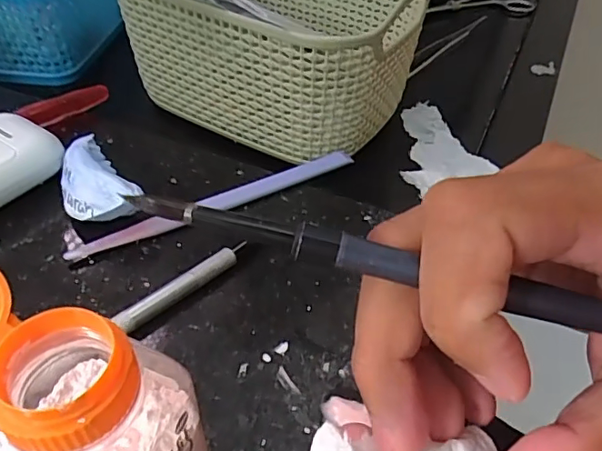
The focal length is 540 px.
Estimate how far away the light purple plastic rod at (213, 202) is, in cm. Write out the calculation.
Edge pixels: (67, 244), (352, 161)
Physical size ≈ 13.7 cm
Size in the image = √((352 − 67)² + (244 − 161)²) = 297 px
Distance = focal length × physical size ÷ size in the image = 540 × 13.7 ÷ 297 = 24.9 cm
